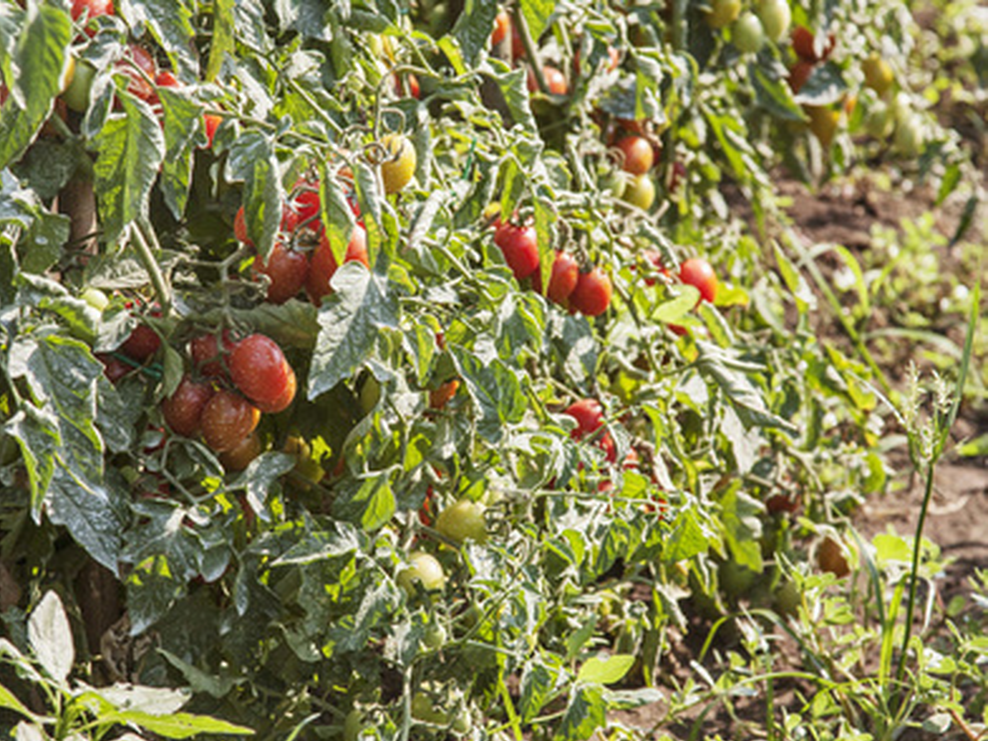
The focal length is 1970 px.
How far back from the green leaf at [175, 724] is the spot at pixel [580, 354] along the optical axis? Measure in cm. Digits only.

33.5

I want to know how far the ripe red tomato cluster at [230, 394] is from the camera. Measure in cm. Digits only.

116.5

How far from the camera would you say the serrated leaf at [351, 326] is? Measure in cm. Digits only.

111.0

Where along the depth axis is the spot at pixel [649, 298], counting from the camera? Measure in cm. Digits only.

143.4

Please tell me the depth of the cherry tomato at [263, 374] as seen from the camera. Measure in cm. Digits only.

114.1

